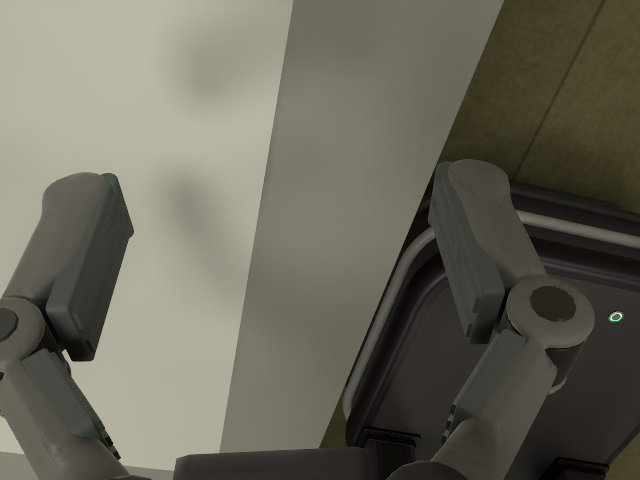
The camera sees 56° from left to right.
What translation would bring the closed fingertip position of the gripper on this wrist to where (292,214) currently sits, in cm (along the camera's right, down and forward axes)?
(0.0, 0.0, 4.7)

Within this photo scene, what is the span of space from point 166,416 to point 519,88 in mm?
853

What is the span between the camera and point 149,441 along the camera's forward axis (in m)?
0.227

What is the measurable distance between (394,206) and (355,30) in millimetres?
50

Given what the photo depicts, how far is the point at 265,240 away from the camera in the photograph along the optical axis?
172 mm

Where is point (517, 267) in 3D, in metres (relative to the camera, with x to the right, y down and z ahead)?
(0.032, 0.004, 0.096)

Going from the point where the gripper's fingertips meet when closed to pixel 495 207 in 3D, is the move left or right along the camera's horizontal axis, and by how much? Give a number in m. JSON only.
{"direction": "right", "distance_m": 0.039}

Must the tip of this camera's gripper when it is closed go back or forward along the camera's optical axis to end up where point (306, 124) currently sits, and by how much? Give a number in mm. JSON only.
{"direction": "forward", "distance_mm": 31}

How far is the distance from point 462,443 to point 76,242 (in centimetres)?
7.0

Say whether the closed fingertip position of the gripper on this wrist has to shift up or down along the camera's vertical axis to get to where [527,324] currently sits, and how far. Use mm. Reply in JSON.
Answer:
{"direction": "down", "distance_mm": 19}

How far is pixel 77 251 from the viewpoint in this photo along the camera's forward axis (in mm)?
100

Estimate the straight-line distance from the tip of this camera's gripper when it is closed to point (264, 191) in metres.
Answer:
0.044

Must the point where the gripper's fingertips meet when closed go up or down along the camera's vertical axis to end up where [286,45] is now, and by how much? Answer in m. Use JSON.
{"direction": "up", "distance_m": 0.039}

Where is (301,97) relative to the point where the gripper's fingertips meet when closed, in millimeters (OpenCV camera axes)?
(3, -28, 27)

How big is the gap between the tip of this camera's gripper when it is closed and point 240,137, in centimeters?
4.0

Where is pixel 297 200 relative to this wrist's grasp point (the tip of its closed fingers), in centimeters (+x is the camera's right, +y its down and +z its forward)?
(0.2, -0.4, 4.5)

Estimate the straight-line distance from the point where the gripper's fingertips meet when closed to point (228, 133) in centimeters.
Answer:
4.1

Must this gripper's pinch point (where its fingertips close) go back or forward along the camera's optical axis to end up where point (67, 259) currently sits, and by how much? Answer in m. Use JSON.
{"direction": "back", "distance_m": 0.021}

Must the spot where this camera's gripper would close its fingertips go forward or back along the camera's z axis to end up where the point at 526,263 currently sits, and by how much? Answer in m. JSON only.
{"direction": "back", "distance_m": 0.022}

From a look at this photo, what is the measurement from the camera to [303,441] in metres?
0.227
